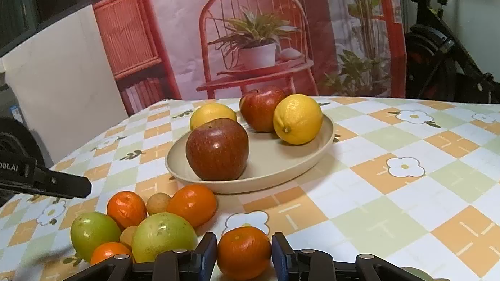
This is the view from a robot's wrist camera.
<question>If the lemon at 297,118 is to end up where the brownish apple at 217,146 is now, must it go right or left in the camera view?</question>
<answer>left</answer>
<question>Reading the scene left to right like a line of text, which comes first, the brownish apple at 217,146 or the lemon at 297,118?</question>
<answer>the brownish apple</answer>
